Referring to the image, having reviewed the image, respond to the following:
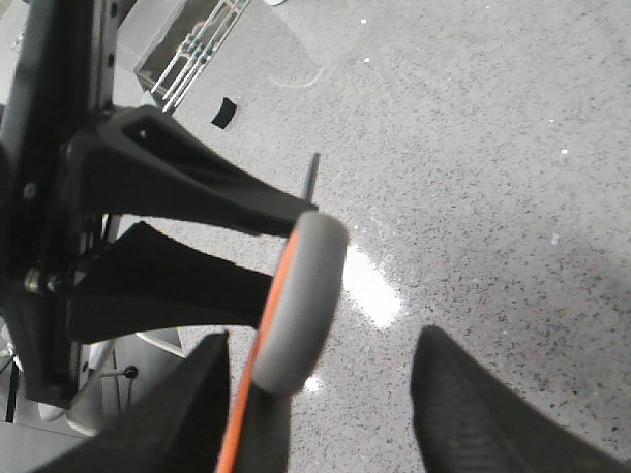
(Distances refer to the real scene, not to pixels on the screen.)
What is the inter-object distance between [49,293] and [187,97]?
920mm

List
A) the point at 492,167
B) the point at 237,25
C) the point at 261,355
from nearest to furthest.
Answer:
1. the point at 261,355
2. the point at 492,167
3. the point at 237,25

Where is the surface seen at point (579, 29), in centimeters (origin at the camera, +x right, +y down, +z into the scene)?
(20.6, -16.1, 39.1)

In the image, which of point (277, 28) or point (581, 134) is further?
point (277, 28)

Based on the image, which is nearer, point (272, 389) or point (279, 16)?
point (272, 389)

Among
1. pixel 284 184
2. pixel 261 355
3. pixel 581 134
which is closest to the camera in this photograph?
pixel 261 355

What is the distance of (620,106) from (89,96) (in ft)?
1.097

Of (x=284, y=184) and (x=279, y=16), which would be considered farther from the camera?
(x=279, y=16)

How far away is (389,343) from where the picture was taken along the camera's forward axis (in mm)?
386

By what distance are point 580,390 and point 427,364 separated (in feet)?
0.726

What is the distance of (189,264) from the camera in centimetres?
16.9

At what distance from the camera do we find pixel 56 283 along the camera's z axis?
0.156 meters

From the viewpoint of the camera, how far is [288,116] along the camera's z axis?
671mm

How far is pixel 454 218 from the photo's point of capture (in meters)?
0.394

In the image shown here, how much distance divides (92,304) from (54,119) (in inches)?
2.22

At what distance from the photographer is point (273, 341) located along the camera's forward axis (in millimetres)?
95

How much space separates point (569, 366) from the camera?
0.948 feet

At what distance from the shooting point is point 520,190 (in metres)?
0.364

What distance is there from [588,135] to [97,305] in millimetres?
327

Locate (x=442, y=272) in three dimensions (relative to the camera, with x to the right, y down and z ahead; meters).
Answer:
(0.095, 0.027, 0.380)

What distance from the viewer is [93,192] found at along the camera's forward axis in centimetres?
14.7

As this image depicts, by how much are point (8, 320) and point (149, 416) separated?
0.110m

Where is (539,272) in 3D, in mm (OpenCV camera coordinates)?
(144, 23, 326)
